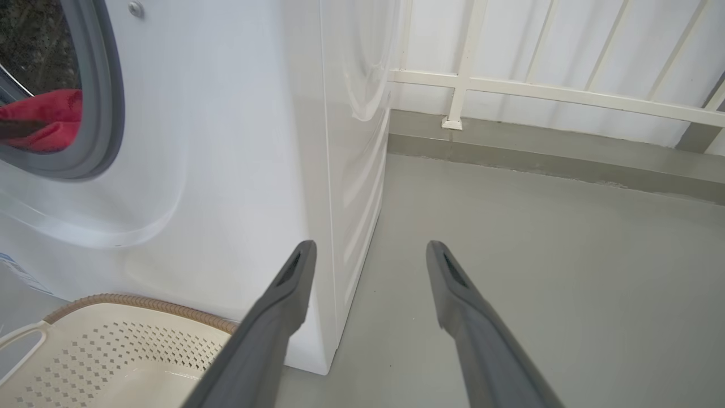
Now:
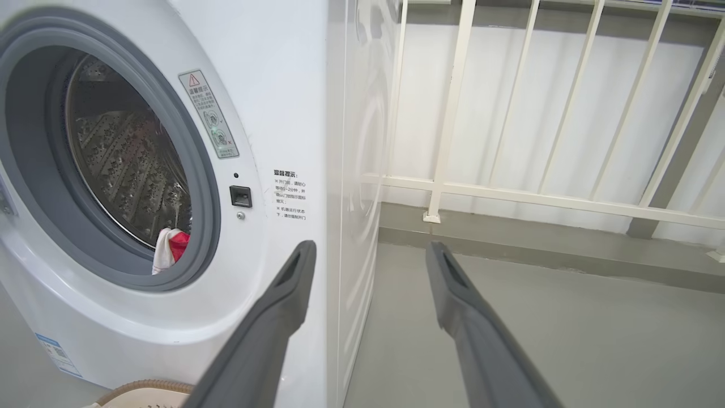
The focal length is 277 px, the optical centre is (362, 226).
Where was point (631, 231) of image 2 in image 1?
[681, 145]
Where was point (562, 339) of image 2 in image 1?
[599, 257]
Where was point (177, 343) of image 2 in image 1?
[119, 247]
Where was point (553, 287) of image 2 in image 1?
[589, 202]
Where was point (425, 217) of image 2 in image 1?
[444, 123]
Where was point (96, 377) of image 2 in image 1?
[63, 293]
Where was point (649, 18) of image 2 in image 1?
out of view
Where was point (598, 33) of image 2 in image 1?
out of view
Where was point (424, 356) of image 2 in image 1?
hidden
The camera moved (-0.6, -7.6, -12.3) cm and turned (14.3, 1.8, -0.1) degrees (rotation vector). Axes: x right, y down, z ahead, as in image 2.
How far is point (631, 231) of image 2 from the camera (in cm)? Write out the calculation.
Match in image 1: (681, 145)
Lens distortion: too large to triangulate
Depth ≈ 120.2 cm
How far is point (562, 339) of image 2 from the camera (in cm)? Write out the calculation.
Match in image 1: (599, 257)
Lens distortion: small
Without the rotation = (599, 257) rotated by (-14.3, -1.8, 0.1) degrees = (598, 329)
Parallax in x = 598 - 562 = 36 px
Pixels from centre = 598 - 362 = 236 px
Depth = (focal length × move right - pixels from centre × move ahead) / parallax = (277 × (-0.6) - 236 × (-12.3)) / 36 = (-166.2 - (-2902.8)) / 36 = 2736.6 / 36 = 76.0 cm
